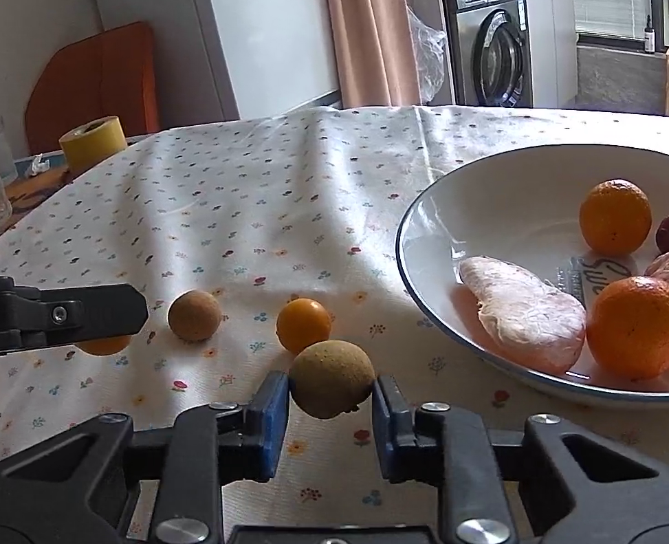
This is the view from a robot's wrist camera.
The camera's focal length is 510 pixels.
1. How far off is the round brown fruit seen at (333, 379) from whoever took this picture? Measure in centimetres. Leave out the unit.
12.3
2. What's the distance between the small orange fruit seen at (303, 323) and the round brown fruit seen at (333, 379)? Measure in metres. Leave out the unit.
0.108
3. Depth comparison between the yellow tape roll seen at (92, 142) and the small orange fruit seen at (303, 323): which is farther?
yellow tape roll
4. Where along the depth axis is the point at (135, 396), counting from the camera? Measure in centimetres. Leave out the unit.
22.9
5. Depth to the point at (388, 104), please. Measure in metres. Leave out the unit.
1.276
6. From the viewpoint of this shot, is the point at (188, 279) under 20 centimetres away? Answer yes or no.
No
